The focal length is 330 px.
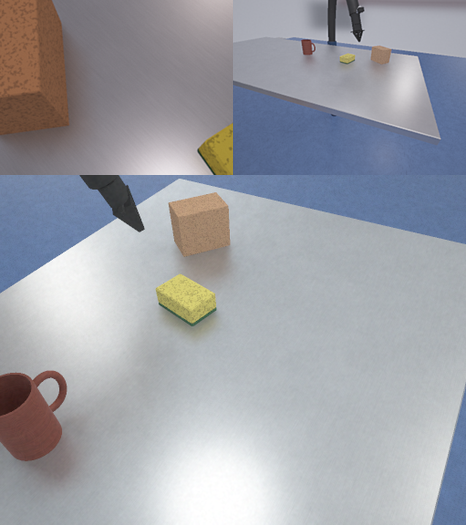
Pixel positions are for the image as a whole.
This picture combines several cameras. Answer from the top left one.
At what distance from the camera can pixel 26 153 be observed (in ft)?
0.911

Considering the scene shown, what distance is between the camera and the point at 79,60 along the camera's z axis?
30.5 centimetres

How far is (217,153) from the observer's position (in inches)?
9.08

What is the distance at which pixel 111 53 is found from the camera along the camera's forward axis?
306 millimetres

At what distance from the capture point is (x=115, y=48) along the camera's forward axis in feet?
1.008

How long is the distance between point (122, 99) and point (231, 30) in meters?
0.122

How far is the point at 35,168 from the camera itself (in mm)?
273

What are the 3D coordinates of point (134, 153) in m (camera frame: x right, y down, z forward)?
(0.015, 0.055, 0.272)

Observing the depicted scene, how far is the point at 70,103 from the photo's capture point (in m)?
0.291

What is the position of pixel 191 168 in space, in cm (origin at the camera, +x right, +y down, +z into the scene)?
(6.1, 6.6, 26.5)

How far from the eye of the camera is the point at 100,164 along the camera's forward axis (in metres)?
0.271

